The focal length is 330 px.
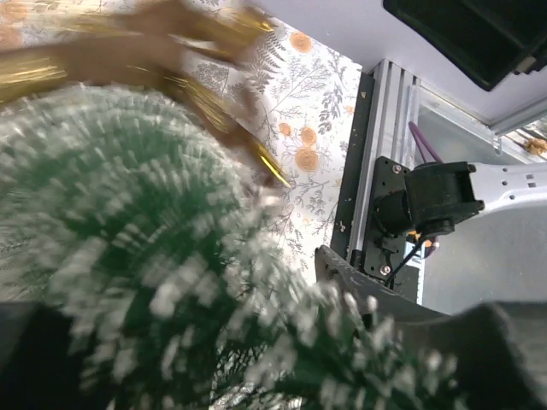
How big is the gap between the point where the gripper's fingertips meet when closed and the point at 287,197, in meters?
0.325

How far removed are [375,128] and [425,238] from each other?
224 mm

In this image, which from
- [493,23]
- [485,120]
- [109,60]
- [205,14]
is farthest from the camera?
[485,120]

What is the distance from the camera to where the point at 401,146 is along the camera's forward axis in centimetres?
58.5

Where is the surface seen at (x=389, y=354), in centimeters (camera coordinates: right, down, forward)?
(2.0, 2.5, 5.8)

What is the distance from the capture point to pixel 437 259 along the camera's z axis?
54.9 centimetres

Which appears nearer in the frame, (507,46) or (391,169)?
(507,46)

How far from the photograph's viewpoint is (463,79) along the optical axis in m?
0.632

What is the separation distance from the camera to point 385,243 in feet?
1.640

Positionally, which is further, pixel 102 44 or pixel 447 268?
pixel 447 268

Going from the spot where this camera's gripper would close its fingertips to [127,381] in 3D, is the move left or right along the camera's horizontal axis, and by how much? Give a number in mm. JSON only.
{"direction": "left", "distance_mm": 24}

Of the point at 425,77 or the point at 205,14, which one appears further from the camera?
the point at 425,77

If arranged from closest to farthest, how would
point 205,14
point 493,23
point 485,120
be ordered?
point 493,23, point 205,14, point 485,120

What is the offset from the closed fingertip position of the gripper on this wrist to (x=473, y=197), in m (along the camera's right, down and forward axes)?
(0.234, -0.031, 0.236)

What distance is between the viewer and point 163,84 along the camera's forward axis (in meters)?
0.444

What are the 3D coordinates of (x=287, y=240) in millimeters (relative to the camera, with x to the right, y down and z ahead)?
(17, 44, 454)

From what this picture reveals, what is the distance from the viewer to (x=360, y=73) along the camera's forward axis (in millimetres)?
597

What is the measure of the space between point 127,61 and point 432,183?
0.417m

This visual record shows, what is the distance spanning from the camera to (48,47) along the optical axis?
15.68 inches

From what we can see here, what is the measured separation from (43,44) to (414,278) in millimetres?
596

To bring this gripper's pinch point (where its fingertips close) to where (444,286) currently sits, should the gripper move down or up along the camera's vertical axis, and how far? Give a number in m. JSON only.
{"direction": "down", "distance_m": 0.108}

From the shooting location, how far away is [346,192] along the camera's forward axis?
528 mm

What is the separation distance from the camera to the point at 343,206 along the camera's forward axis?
0.515 m

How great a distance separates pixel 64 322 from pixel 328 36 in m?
0.665

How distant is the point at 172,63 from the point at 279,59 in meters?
0.171

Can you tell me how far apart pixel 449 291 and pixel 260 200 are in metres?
0.350

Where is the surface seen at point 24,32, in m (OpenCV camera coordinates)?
(-0.299, -0.210, 0.394)
